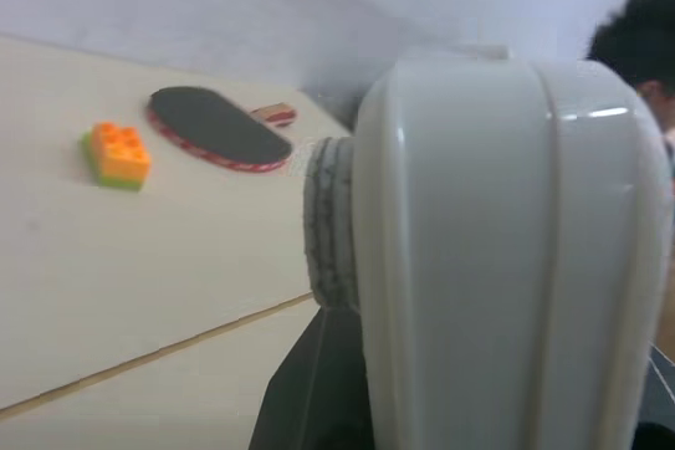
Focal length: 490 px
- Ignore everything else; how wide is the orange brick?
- 3.6 centimetres
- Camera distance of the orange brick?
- Roughly 32.9 centimetres.
